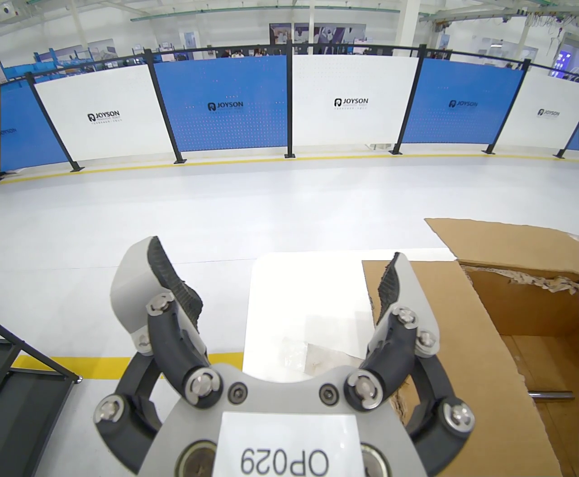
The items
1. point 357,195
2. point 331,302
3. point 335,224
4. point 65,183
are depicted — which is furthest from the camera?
point 65,183

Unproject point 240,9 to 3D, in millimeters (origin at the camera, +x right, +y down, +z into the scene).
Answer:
(-874, -5083, 4321)

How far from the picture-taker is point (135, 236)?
1.599 meters

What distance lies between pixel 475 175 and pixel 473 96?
3.418 ft

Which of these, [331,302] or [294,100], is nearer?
[331,302]

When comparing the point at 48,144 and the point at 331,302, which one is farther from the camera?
the point at 48,144

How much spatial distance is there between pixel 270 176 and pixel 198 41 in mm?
4824

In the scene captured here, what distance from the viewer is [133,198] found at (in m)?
2.025

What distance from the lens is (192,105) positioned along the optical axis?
7.843 ft

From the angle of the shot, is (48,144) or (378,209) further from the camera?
(48,144)

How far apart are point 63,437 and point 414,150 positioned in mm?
4104

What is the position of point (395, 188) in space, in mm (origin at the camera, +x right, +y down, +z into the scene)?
(1140, -561, 2134)

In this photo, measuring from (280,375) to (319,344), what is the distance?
7.9 centimetres

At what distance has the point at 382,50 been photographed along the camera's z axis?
2.372 metres

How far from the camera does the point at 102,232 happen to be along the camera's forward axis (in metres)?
1.644

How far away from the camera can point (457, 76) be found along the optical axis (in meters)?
2.319

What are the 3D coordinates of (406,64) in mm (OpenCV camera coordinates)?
(1387, -1996, 2250)

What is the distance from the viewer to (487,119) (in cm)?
263.2

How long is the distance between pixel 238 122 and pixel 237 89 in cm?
33.2

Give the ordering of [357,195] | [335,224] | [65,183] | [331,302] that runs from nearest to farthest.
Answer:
[331,302], [335,224], [357,195], [65,183]

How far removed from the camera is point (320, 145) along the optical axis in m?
2.799

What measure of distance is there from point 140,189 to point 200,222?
3.228ft

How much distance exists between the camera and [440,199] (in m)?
1.971
